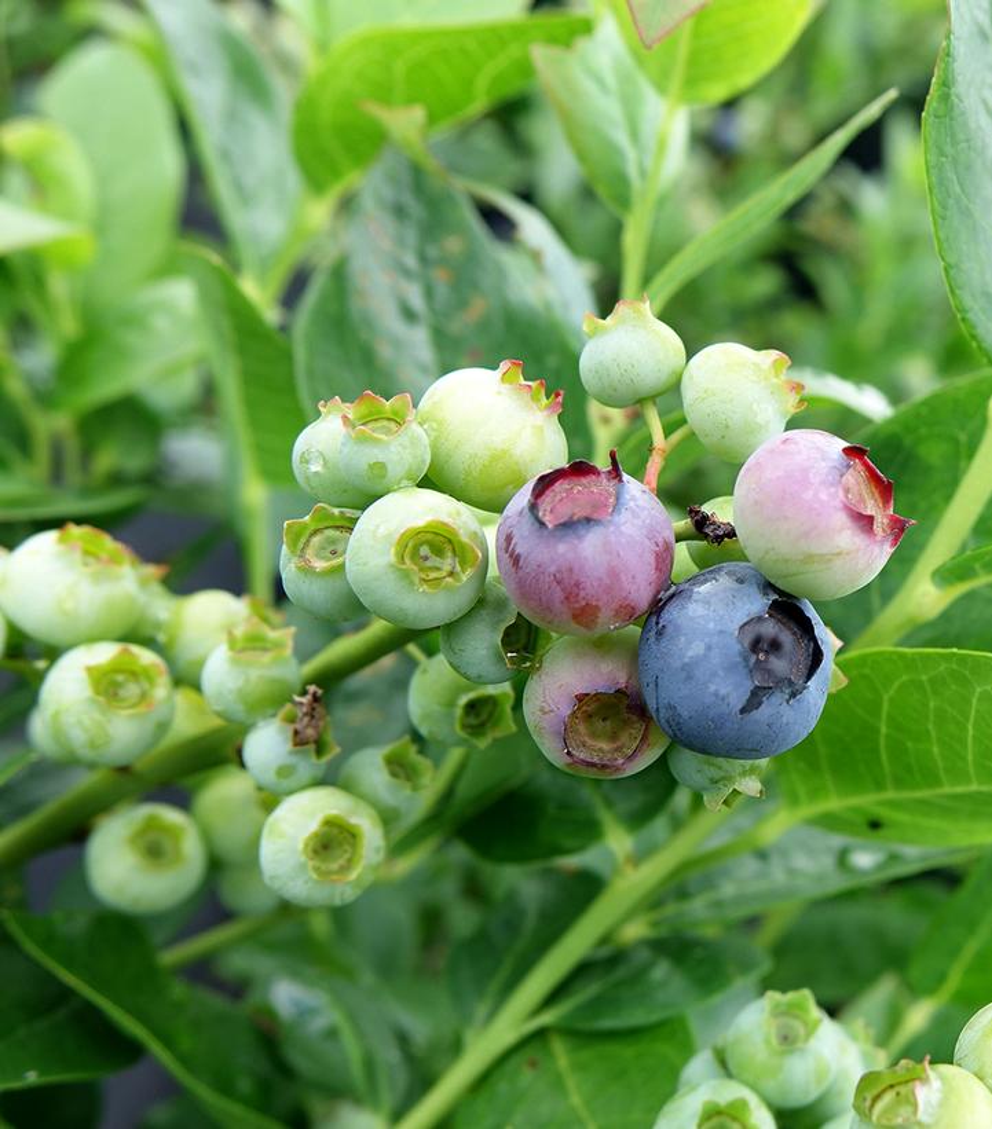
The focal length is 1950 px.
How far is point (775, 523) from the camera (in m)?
0.146
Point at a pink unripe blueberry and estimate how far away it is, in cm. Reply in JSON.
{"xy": [585, 549], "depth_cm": 14.4}
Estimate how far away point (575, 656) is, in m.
0.155
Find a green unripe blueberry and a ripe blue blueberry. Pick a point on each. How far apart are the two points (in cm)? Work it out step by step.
Green unripe blueberry: at (490, 433), depth ≈ 15.9 cm
Ripe blue blueberry: at (735, 664), depth ≈ 14.6 cm
Gap across the image ≈ 2.6 cm
Depth gap = 15.9 - 14.6 = 1.3 cm
Straight-line distance = sqrt(gap across the image^2 + depth gap^2) = sqrt(2.6^2 + 1.3^2) = 2.9 cm
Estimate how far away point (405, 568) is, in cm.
15.2
